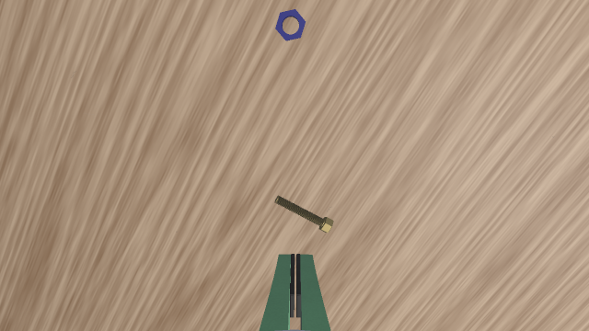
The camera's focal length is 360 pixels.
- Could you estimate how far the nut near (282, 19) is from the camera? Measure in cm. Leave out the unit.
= 16.9
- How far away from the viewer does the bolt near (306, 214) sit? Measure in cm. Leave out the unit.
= 20.2
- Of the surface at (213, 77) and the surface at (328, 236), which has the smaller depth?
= surface at (213, 77)
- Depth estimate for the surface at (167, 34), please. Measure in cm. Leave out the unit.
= 17.7
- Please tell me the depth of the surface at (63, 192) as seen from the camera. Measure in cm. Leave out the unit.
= 20.5
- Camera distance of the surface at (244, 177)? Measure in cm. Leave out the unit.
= 20.1
